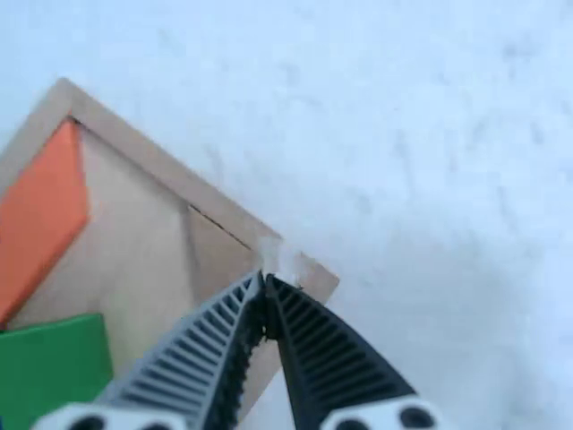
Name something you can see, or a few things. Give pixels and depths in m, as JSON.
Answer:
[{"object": "tray", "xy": [225, 225], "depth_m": 0.150}]

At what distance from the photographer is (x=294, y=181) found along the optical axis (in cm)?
15.5

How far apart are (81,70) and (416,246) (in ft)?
0.471

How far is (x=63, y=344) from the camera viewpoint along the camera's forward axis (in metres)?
0.137

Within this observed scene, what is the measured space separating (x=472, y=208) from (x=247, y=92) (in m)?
0.098

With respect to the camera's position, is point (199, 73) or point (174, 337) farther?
point (199, 73)

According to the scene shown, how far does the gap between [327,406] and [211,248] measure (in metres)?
0.082

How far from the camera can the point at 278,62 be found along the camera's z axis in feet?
0.516

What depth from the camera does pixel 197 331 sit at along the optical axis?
99 millimetres

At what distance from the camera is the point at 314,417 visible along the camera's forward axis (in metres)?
0.079

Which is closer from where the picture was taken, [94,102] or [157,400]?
[157,400]

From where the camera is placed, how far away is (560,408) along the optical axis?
158 millimetres

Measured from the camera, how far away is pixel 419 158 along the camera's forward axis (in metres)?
0.158

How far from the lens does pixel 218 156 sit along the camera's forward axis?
6.07 inches

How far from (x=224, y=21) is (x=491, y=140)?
0.376ft

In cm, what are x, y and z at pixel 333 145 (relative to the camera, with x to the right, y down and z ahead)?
(1.8, -2.7, 15.7)

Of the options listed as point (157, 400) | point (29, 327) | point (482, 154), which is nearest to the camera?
point (157, 400)

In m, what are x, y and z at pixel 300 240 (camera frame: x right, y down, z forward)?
(0.005, 0.009, 0.154)
